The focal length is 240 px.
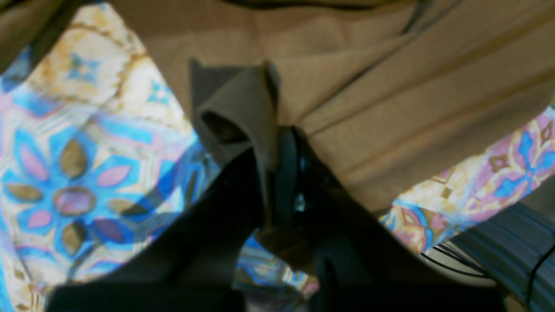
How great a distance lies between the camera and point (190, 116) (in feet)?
0.361

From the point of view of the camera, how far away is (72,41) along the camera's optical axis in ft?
0.310

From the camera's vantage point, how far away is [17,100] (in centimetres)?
9.8

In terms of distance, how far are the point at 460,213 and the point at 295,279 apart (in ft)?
0.418

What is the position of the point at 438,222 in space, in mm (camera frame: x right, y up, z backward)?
(112, -46, -168)

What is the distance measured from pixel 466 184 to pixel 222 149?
0.540ft

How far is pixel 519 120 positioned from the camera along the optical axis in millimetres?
143

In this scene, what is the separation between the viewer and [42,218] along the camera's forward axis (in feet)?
0.380

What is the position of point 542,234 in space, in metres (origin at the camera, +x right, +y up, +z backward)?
(0.251, -0.074, -0.222)

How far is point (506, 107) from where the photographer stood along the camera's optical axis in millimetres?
140

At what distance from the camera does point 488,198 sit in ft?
0.550

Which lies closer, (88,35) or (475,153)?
(88,35)

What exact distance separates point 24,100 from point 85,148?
2.9 centimetres

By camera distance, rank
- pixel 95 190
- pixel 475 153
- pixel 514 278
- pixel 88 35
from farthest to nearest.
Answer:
pixel 514 278
pixel 475 153
pixel 95 190
pixel 88 35

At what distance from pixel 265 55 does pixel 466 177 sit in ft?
0.509

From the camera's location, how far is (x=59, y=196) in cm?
11.4

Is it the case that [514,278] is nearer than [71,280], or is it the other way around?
[71,280]

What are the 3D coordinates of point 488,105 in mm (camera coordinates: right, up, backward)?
(123, 31, -138)

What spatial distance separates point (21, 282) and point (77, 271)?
0.029 m

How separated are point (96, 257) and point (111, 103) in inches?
3.46

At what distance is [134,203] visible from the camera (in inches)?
4.83

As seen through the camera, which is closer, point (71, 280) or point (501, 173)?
point (71, 280)

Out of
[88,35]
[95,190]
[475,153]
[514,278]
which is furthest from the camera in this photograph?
[514,278]
